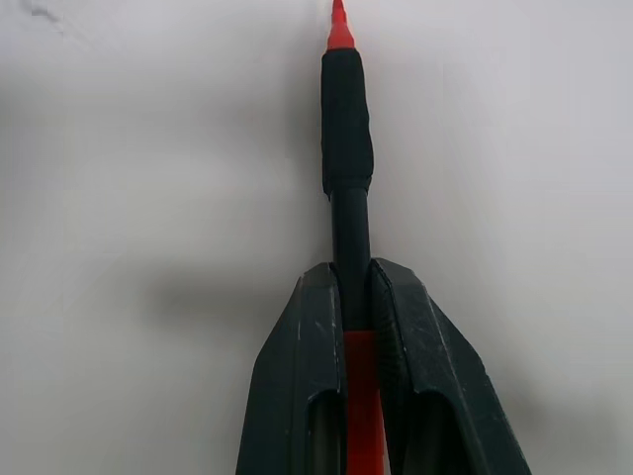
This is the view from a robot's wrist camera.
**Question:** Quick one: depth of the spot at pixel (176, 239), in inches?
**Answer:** Roughly 4.0in.

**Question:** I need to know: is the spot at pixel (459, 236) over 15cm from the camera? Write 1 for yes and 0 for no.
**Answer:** 0

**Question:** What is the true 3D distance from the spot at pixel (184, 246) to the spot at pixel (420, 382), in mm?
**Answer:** About 68mm apart.

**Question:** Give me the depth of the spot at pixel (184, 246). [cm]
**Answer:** Looks like 10.1cm.

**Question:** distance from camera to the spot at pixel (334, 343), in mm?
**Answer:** About 66mm from the camera.

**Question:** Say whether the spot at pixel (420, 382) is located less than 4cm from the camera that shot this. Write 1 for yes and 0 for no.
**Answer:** 0

